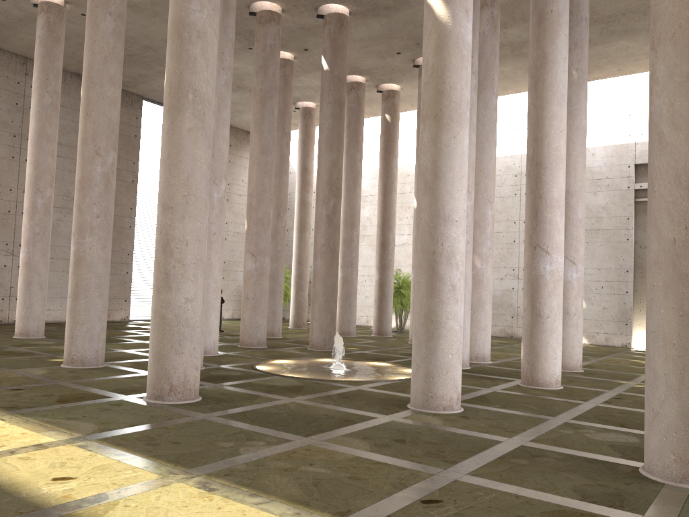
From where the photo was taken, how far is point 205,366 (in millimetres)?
13256

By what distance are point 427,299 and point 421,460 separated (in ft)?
10.7

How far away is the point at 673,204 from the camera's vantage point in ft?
20.2

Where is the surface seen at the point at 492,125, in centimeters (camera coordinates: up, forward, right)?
(370, 1663, 412)

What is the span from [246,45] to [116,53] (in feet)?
31.1

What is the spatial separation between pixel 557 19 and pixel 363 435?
382 inches

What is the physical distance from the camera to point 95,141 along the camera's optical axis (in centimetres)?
1248

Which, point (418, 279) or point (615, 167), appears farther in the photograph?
point (615, 167)

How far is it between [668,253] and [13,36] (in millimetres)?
23165

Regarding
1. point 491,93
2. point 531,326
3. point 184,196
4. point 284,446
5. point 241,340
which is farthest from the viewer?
point 241,340

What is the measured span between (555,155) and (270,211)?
887 cm

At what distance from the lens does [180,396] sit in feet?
29.7

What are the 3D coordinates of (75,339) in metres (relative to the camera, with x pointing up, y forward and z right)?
(-1.66, 12.25, -5.53)

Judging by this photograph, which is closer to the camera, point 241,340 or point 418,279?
point 418,279

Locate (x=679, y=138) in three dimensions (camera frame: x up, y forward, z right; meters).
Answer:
(1.24, 6.18, 3.47)

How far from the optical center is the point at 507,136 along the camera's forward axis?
27.2 meters

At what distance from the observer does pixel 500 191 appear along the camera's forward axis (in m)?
27.2

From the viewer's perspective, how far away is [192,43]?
9.31 metres

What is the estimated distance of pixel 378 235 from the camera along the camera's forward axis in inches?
977

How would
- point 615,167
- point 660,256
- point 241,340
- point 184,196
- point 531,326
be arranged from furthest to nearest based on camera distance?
point 615,167, point 241,340, point 531,326, point 184,196, point 660,256

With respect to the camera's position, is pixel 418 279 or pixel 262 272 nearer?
pixel 418 279

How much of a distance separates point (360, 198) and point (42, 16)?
41.1 ft

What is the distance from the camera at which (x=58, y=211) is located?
24.7m
